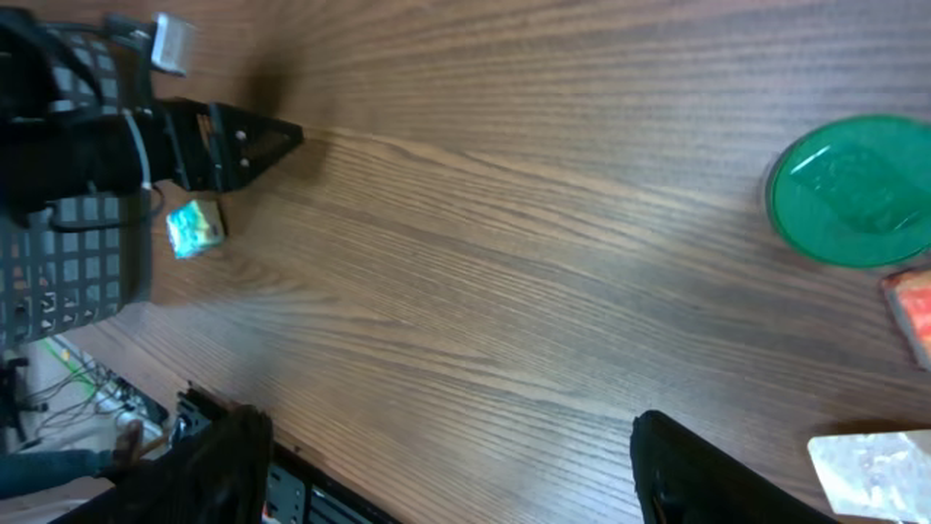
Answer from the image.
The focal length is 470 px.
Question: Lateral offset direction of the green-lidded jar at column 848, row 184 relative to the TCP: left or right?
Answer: Right.

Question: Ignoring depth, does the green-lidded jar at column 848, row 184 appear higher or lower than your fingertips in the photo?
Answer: Higher.

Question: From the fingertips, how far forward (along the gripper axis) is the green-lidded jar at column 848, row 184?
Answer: Approximately 12.6 centimetres.

